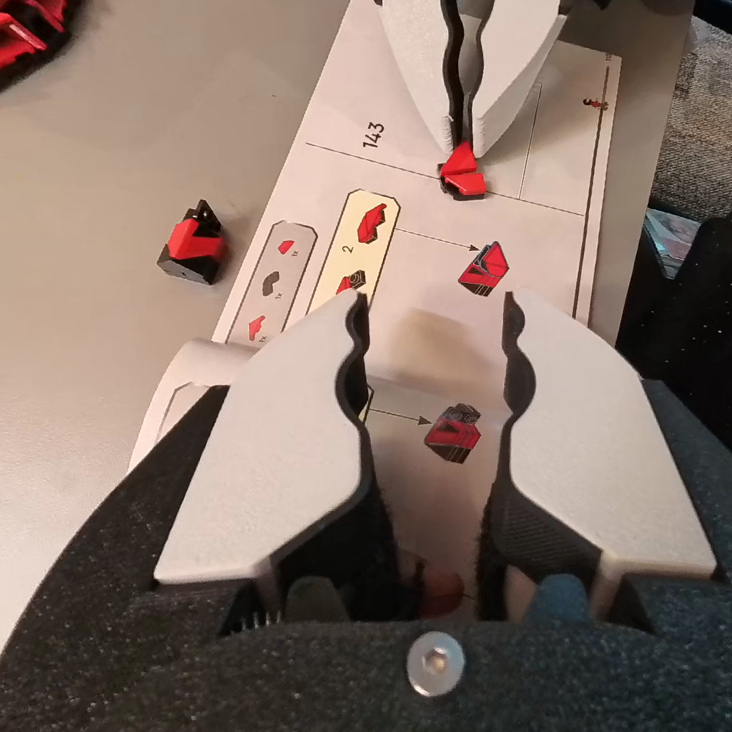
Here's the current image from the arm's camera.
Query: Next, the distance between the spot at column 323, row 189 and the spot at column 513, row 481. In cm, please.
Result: 14.8 cm
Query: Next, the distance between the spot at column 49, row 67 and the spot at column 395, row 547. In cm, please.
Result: 22.3 cm
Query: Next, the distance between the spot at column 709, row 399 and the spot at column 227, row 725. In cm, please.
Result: 20.9 cm
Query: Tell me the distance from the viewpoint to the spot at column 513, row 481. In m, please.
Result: 0.072 m
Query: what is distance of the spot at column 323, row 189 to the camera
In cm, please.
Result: 18.7 cm
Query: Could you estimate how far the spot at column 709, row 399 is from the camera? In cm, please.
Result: 18.6 cm
